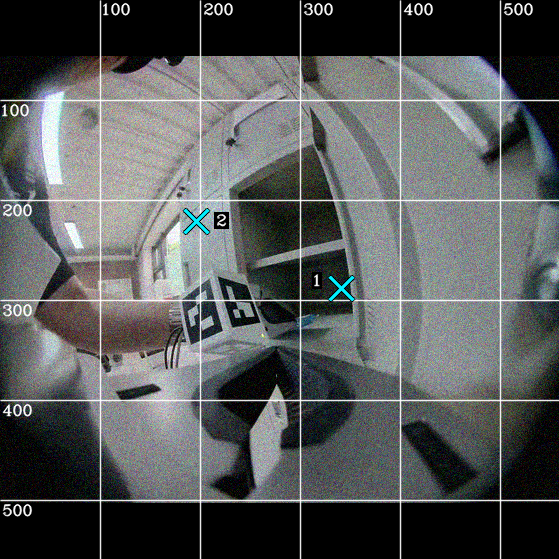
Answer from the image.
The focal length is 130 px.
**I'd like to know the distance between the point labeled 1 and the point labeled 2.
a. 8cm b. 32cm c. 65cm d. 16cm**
c. 65cm

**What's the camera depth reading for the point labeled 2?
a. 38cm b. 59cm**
a. 38cm

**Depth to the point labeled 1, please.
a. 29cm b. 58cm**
b. 58cm

